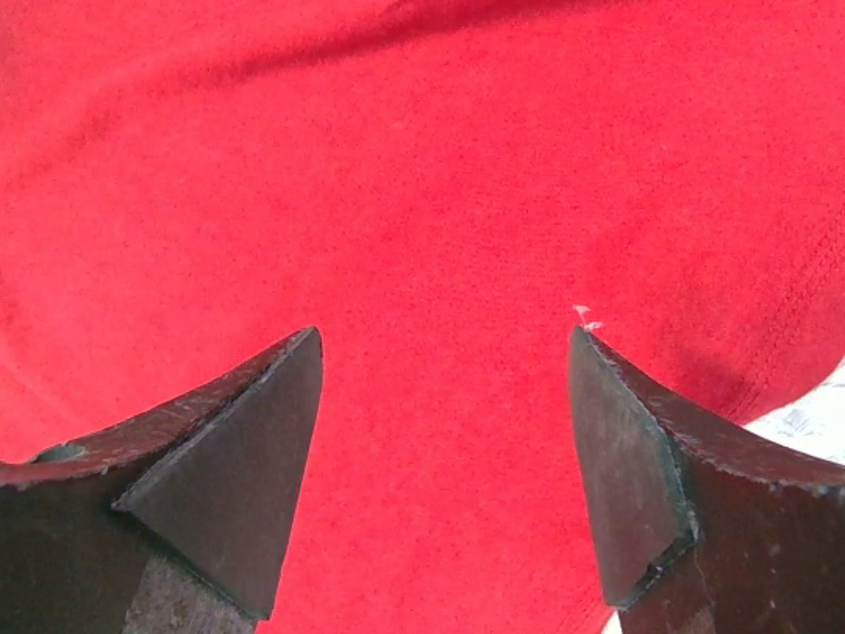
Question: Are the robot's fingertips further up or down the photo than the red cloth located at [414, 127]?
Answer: down

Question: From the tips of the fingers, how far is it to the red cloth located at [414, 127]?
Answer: approximately 12.0 centimeters

